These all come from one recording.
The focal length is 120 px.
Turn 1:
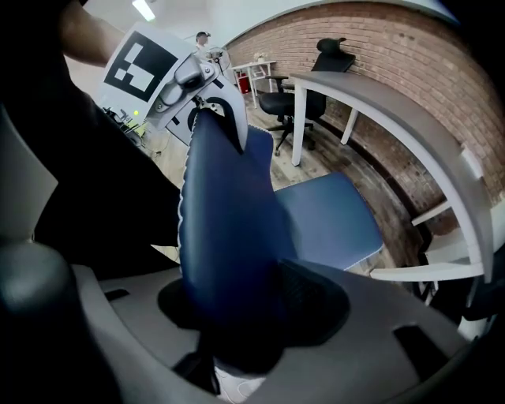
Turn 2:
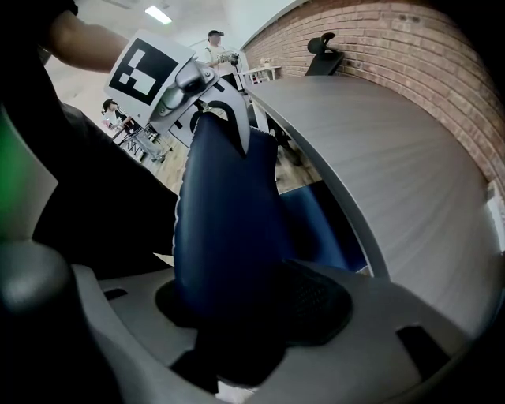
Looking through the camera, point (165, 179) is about 5.2 ft away.
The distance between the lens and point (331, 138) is 0.5 ft.
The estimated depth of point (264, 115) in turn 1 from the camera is 5.4 ft.
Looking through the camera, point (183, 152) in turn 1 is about 5.3 ft away.
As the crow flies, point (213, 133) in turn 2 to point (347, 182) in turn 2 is 0.5 ft.
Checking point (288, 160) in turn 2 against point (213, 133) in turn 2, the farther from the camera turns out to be point (288, 160) in turn 2.
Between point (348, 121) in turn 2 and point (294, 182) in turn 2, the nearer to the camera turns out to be point (348, 121) in turn 2.
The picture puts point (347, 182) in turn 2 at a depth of 0.3 ft.
